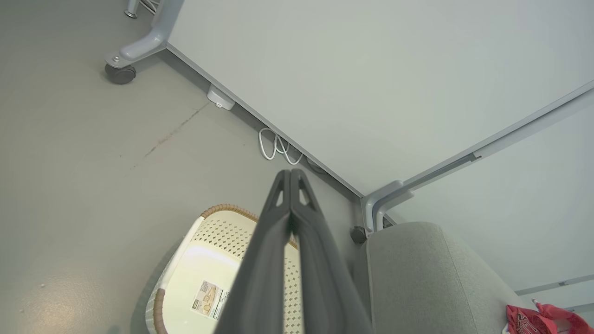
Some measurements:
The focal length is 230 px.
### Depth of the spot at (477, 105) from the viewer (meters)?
0.66 m

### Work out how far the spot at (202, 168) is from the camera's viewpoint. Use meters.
0.62 m

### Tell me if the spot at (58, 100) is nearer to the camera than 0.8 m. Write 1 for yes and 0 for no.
1

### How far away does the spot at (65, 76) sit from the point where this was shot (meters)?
0.50 m

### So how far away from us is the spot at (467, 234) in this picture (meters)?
1.02 m

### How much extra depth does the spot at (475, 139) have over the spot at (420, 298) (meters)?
0.23 m

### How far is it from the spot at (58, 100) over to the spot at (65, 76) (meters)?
0.08 m

